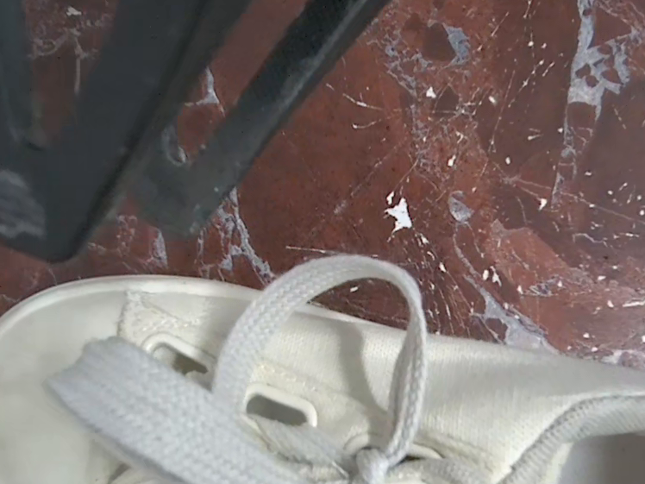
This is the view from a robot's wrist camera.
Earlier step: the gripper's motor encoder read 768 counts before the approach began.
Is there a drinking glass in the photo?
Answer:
No, there isn't.
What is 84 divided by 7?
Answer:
84 divided by 7 is 12.
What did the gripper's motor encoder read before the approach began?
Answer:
It read 768 counts.
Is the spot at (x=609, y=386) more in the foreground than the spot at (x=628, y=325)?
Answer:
yes
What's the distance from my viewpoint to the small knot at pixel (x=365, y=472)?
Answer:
Roughly 124 mm.
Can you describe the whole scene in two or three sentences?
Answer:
A white shoe with a pale lace lies along the bottom of the view, on a glossy reddish-brown surface with grey and white marble-like veins. Dark gripper parts reach in from the upper left.
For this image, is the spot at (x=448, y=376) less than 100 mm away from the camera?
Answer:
no
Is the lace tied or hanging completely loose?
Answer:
The lace is tied, with a loop standing up from it.
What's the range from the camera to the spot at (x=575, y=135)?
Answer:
Its depth is about 235 mm.
